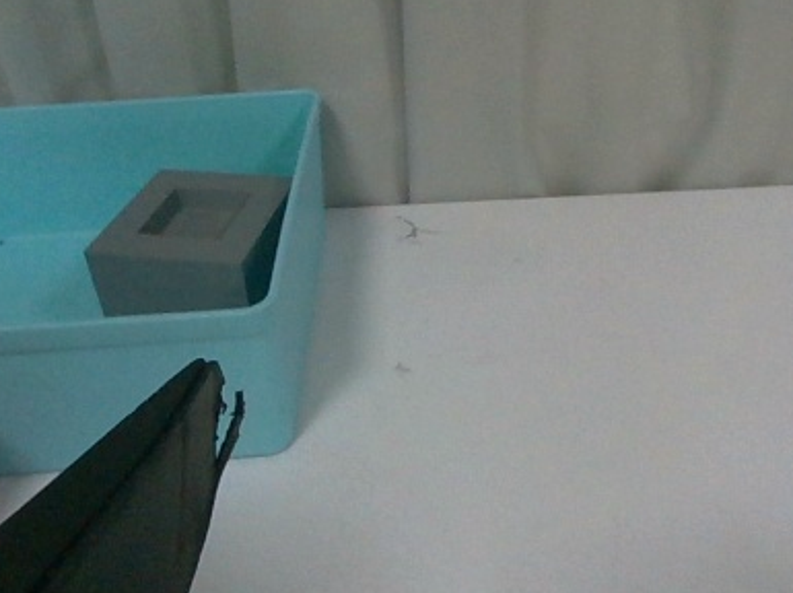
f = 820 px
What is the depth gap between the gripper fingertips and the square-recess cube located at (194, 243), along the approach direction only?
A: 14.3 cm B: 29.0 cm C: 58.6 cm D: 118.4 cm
B
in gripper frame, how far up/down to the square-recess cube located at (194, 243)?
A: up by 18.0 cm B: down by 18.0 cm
B
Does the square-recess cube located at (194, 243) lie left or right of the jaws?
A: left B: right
A
